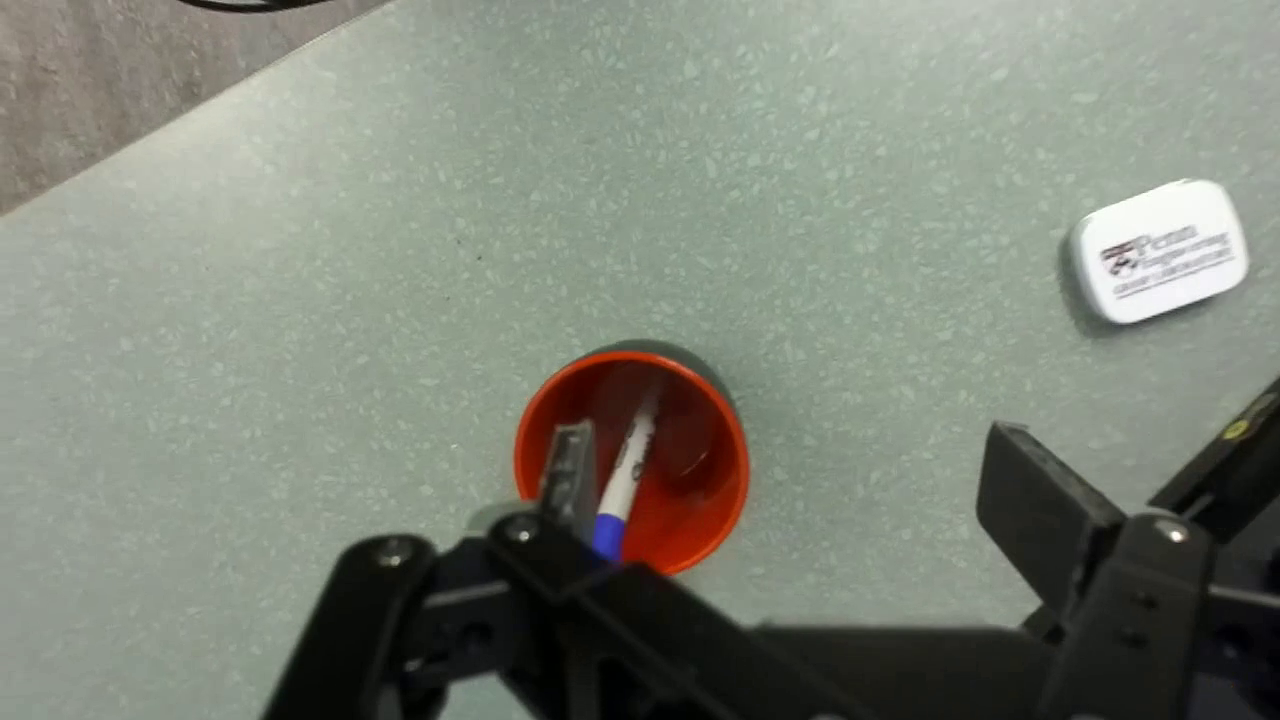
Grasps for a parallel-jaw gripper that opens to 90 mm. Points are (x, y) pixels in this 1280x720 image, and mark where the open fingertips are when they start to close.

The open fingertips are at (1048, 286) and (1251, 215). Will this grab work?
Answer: Yes

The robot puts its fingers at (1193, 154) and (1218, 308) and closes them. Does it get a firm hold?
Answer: Yes

